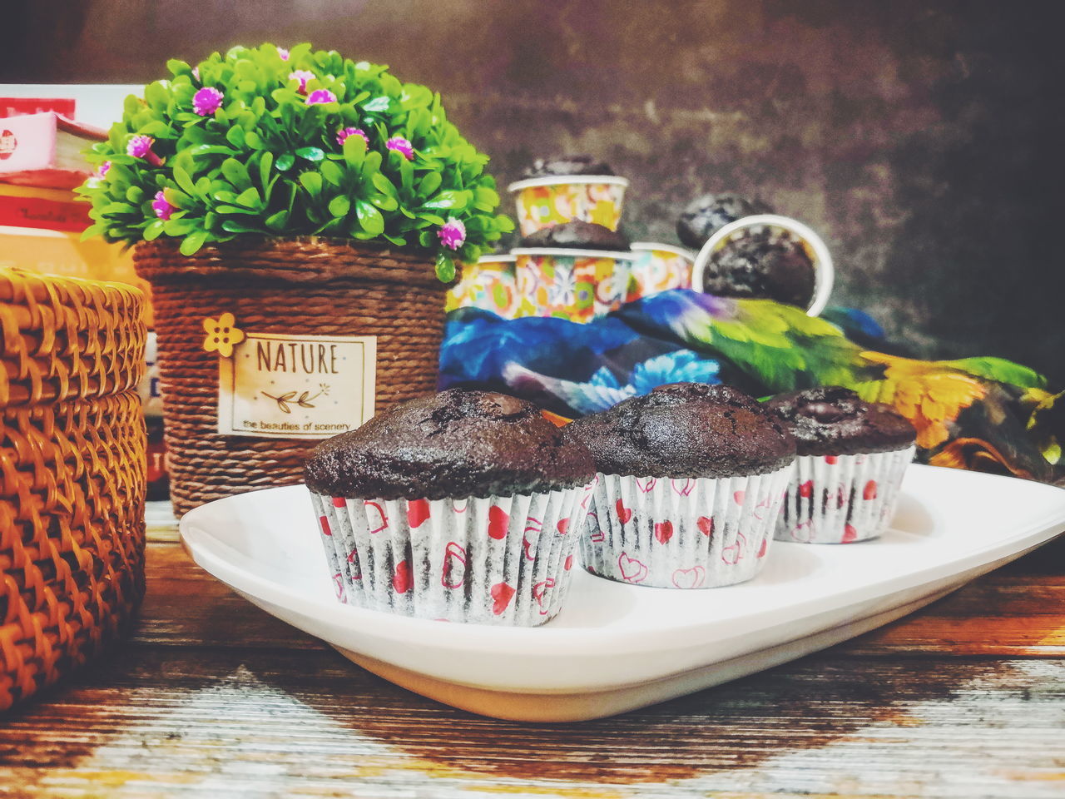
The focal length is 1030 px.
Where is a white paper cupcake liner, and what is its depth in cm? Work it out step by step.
Pixel: (456, 554)
Opposite edges: (326, 554), (573, 556)
Size in pixels = sqrt((573 - 326)^2 + (556 - 554)^2) = 247 px
Actual size ≈ 6.2 cm
Distance from the camera = focal length * actual size / size in pixels = 1030 * 6.2 / 247 = 25.9 cm
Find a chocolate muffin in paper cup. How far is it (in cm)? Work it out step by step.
Pixel: (453, 510)
Opposite edges: (312, 502), (585, 514)
Size in pixels = sqrt((585 - 312)^2 + (514 - 502)^2) = 273 px
Actual size ≈ 6.9 cm
Distance from the camera = focal length * actual size / size in pixels = 1030 * 6.9 / 273 = 26.0 cm
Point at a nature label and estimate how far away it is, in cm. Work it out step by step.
Pixel: (296, 386)
Opposite edges: (219, 395), (375, 375)
Size in pixels = sqrt((375 - 219)^2 + (395 - 375)^2) = 157 px
Actual size ≈ 5.4 cm
Distance from the camera = focal length * actual size / size in pixels = 1030 * 5.4 / 157 = 35.4 cm
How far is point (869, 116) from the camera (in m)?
0.487
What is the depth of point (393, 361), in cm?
36.3
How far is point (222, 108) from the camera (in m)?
0.333
